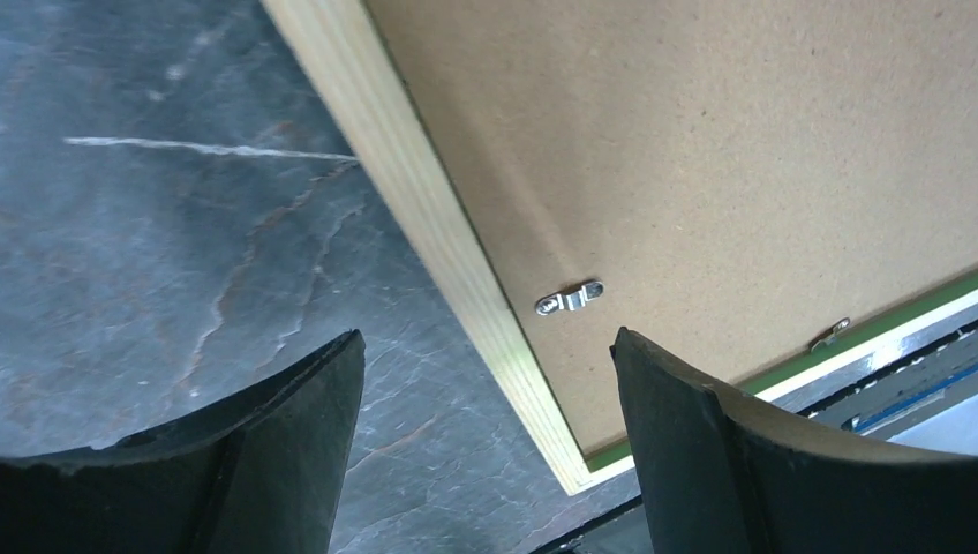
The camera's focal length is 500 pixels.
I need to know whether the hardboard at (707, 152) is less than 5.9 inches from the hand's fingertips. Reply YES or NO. YES
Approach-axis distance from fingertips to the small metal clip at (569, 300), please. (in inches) 0.9
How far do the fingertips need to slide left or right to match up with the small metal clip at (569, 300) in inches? right 1.1
